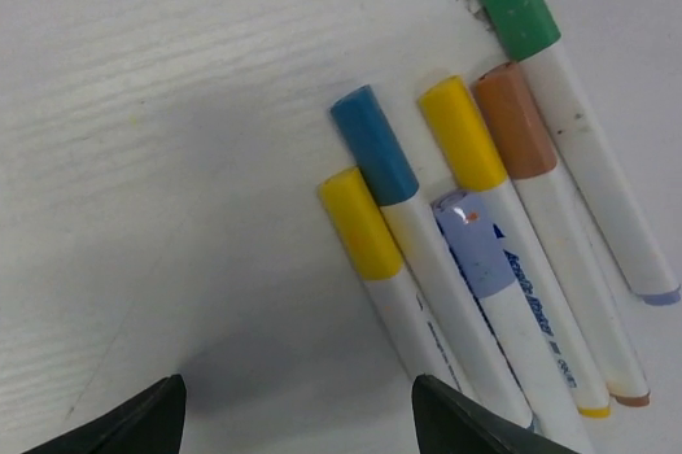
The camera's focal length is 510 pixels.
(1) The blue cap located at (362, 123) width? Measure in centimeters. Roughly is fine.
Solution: 1 cm
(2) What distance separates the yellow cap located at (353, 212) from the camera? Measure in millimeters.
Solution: 138 mm
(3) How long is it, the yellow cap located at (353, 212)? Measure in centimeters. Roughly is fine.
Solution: 3 cm
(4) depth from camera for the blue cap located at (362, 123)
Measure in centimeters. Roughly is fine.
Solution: 13 cm
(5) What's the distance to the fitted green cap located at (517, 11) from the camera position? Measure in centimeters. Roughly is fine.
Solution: 13 cm
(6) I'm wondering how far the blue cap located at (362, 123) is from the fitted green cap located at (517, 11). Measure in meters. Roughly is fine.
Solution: 0.05 m
